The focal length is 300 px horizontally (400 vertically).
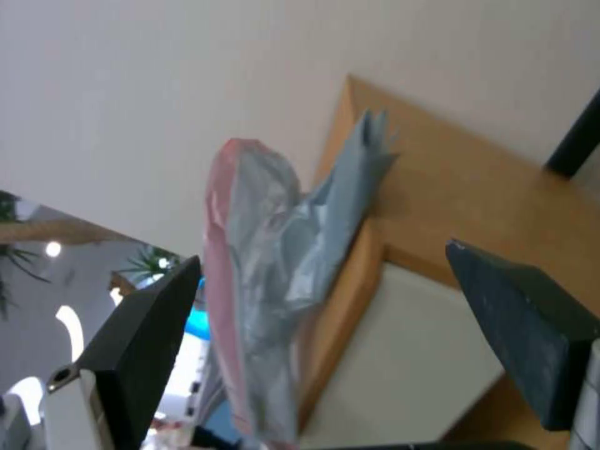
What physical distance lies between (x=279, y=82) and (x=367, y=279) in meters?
0.352

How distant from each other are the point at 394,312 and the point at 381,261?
42 millimetres

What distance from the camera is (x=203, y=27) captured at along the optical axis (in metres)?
0.469

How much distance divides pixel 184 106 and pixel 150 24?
10.3 centimetres

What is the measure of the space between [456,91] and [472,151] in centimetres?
9.0

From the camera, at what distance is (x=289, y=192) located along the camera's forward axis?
35.3cm

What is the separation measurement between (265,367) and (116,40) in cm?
45.1

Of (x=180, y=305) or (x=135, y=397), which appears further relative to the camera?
(x=180, y=305)

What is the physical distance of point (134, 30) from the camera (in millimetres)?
473

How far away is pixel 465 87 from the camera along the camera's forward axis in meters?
0.497

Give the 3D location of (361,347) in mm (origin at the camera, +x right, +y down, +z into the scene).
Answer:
(56, 85, 280)

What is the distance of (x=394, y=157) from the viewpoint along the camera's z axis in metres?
0.242

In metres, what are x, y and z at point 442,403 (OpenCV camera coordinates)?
(0.151, 0.143, 0.323)

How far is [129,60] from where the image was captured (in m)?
0.494

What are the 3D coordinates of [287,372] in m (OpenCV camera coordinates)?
(-0.015, 0.120, 0.328)

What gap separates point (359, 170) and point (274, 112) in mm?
329

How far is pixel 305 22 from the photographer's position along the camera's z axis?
462 mm

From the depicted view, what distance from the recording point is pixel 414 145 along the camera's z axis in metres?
0.393

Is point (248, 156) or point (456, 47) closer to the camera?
point (248, 156)

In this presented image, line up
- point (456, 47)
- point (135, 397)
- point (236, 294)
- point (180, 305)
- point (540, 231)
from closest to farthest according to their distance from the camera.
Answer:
1. point (135, 397)
2. point (180, 305)
3. point (236, 294)
4. point (540, 231)
5. point (456, 47)

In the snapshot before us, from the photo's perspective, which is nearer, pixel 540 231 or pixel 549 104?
pixel 540 231

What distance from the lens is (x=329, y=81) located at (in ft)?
1.646

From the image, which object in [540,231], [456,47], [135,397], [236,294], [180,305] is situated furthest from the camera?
[456,47]
